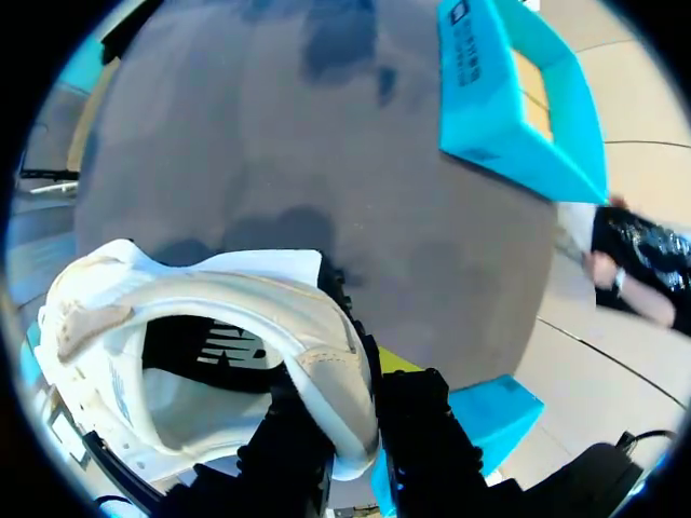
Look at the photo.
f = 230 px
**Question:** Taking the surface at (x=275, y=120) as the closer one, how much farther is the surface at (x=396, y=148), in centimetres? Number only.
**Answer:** 3.8

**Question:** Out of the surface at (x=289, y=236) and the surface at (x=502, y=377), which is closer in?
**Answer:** surface at (x=289, y=236)

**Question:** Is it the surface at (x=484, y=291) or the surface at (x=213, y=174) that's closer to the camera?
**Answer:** surface at (x=213, y=174)

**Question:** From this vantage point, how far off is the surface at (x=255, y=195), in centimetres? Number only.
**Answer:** 23.1

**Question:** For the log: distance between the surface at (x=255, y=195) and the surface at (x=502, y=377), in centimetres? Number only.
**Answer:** 58.9

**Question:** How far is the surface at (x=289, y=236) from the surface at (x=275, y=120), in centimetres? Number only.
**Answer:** 14.4

